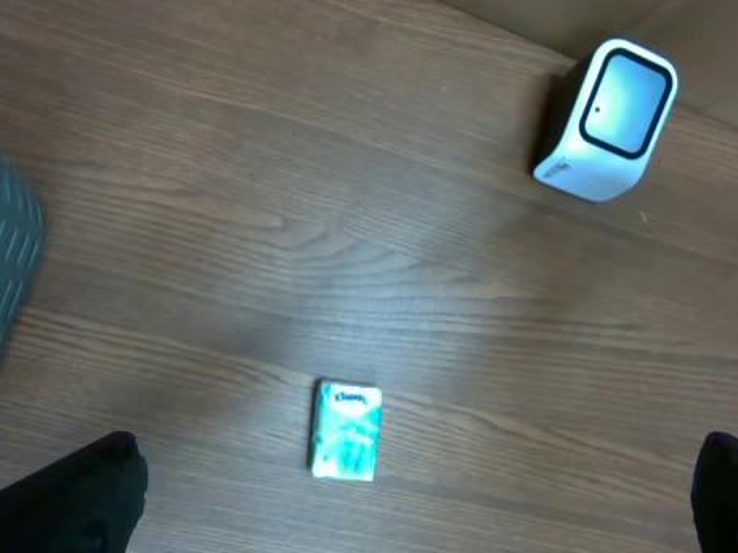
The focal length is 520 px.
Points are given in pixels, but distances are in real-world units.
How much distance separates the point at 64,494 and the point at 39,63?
461 millimetres

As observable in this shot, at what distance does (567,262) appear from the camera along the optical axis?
508mm

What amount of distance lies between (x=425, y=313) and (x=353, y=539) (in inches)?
7.96

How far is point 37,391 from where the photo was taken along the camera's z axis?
403 millimetres

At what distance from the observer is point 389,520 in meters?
0.446

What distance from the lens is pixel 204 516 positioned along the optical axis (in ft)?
1.368

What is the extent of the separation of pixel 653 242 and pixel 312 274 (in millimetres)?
359

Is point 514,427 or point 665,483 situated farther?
point 514,427

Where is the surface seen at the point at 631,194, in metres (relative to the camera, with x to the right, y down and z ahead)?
(0.276, -0.086, 0.532)

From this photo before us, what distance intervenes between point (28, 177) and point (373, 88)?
293 mm

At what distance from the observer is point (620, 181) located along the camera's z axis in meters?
0.470

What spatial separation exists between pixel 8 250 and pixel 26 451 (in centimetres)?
16.3

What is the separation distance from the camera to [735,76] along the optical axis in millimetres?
494

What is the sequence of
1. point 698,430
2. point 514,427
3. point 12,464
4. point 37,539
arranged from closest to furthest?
1. point 37,539
2. point 12,464
3. point 514,427
4. point 698,430

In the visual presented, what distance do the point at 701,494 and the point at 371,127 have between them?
0.441 meters

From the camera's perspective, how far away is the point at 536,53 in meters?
0.525

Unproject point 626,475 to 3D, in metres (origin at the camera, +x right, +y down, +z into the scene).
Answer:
(0.254, 0.196, 0.497)

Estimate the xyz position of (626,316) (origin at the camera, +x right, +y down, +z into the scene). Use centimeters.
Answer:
(26.3, 4.1, 51.5)

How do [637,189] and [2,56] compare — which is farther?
[637,189]

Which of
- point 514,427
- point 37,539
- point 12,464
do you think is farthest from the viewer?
point 514,427

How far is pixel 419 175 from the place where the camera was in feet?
1.589

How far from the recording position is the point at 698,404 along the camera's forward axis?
52.3 cm

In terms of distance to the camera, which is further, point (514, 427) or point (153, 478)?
point (514, 427)
